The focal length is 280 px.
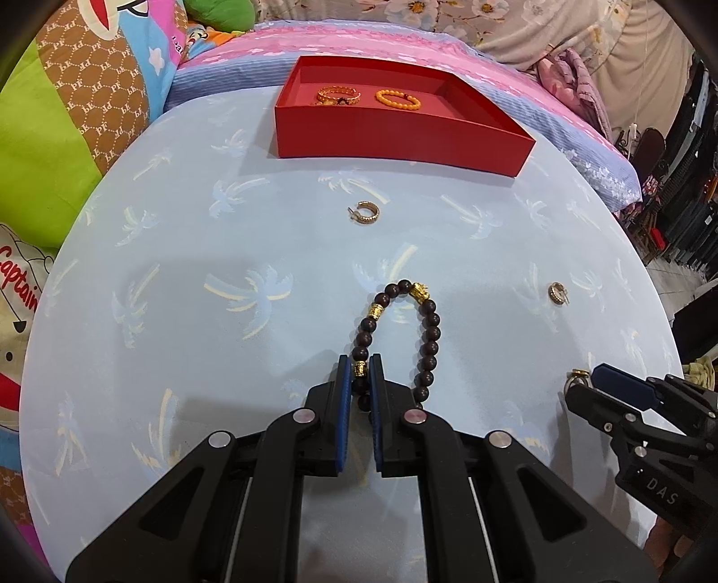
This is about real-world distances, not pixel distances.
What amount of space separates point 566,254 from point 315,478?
0.253m

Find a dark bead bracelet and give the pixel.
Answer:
(428, 334)

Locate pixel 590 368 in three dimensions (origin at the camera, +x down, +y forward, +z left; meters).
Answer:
(0.055, 0.139, -0.165)

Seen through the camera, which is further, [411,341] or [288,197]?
[288,197]

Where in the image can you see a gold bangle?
[339,95]

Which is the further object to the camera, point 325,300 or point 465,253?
point 465,253

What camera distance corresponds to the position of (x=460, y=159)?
0.224m

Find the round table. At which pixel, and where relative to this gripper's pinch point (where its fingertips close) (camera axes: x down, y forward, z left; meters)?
(179, 314), offset (-0.022, -0.001, 0.099)

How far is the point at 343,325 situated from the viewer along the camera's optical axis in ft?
0.457

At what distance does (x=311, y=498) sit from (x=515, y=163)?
312mm

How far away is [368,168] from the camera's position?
21.0 cm

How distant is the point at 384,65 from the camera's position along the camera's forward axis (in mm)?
312

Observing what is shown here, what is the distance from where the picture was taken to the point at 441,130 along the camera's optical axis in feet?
0.643

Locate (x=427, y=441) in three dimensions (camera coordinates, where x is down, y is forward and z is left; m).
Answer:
(0.042, 0.067, -0.019)

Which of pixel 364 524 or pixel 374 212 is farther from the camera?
pixel 374 212

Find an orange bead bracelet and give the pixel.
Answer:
(397, 100)

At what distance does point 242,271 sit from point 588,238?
32.0 cm

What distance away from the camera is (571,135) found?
41.5cm

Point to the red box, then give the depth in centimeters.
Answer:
(394, 139), 20.4 centimeters

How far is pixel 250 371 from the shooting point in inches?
4.75

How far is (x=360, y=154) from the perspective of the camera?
0.704 feet

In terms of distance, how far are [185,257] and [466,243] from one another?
186 mm
